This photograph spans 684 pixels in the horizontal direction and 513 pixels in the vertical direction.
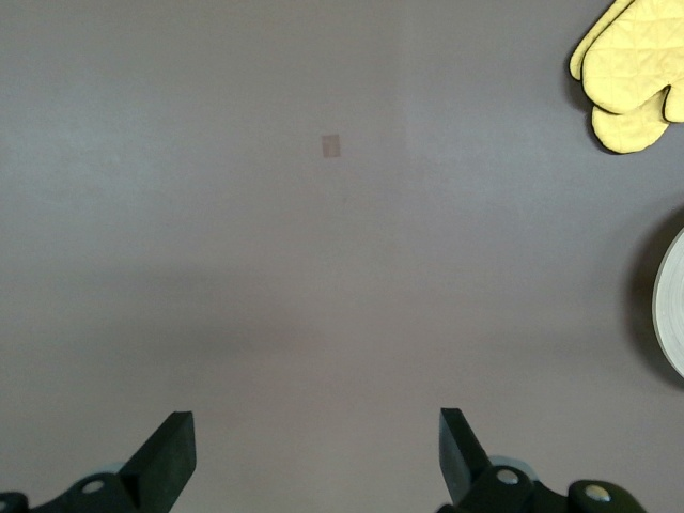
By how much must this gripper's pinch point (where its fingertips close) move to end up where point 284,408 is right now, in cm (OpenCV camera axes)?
(-7.8, 15.4, 44.1)

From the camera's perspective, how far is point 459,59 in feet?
1.78

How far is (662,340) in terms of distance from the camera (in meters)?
0.54

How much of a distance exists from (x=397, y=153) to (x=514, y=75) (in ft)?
0.61

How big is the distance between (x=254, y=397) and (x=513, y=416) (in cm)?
38.1

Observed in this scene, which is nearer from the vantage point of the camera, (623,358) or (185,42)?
(185,42)

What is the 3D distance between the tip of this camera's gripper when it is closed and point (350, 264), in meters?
0.42

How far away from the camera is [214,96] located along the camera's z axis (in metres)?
0.55

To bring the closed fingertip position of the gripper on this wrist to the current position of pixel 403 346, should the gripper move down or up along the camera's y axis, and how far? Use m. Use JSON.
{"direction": "down", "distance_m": 0.060}

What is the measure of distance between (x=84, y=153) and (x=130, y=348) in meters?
0.28

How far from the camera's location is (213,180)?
562mm

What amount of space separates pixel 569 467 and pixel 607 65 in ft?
1.85

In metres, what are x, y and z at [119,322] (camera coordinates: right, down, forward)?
(-0.324, 0.087, 0.589)

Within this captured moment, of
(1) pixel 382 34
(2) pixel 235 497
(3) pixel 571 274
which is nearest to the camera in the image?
(1) pixel 382 34

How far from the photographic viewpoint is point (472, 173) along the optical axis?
1.840ft

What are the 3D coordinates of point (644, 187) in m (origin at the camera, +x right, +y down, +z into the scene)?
(0.411, -0.101, 0.563)

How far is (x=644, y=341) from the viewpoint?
59.1cm

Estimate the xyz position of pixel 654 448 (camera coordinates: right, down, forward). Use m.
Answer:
(0.460, 0.279, 0.612)

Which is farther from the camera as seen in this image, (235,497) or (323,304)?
(235,497)

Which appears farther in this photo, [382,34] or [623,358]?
[623,358]

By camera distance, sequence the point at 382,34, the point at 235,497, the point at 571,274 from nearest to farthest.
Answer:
the point at 382,34
the point at 571,274
the point at 235,497

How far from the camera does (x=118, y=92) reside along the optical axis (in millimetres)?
548

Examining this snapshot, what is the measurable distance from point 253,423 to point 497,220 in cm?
45.6

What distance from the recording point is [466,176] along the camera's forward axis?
562 mm

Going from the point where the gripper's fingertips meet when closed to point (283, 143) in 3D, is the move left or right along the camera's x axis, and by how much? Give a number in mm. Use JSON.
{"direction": "left", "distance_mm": 72}

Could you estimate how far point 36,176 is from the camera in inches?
22.16

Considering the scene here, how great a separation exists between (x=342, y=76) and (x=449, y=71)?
5.57 inches
